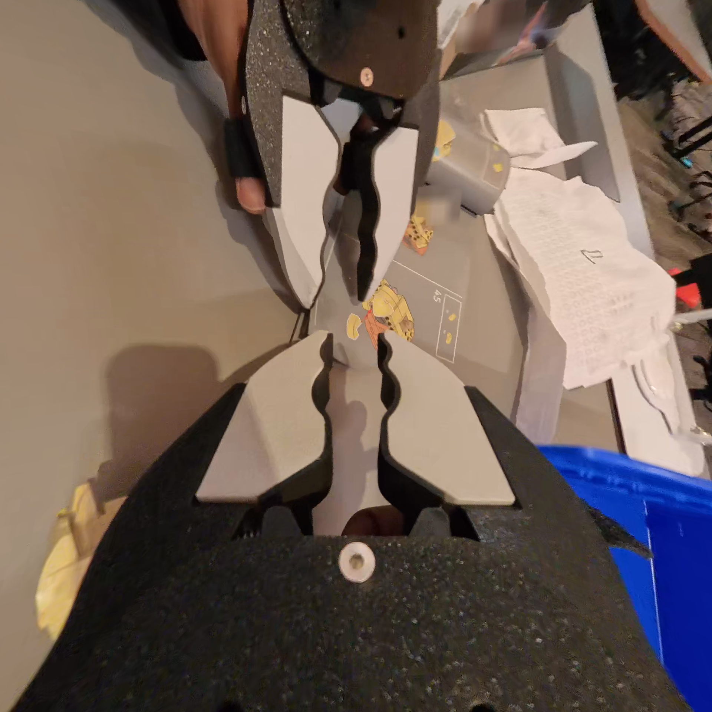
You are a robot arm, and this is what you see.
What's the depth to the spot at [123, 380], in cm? 14.5 centimeters
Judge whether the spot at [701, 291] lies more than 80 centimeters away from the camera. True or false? true
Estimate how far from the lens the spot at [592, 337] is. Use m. 0.271 meters
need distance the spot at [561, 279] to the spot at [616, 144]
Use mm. 414 millimeters
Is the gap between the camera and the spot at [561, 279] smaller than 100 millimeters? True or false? false
